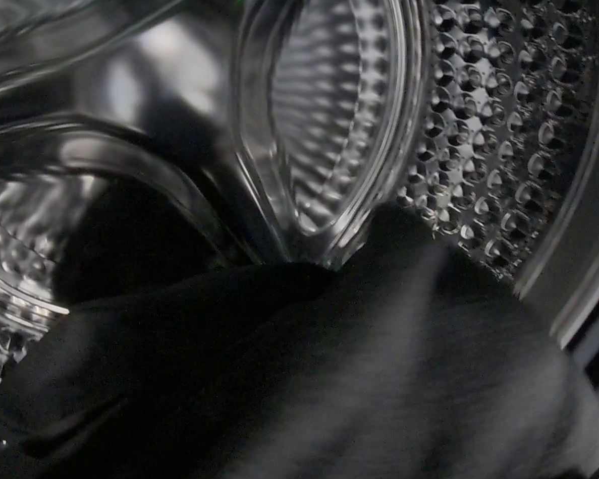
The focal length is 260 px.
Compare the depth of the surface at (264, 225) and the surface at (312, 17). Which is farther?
Of the surface at (264, 225) and the surface at (312, 17), the one farther from the camera is the surface at (264, 225).
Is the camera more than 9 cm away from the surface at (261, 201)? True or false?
True.
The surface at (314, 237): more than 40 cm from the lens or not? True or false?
False.
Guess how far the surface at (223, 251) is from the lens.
As far as I can tell, the surface at (223, 251) is 21.5 cm from the camera.
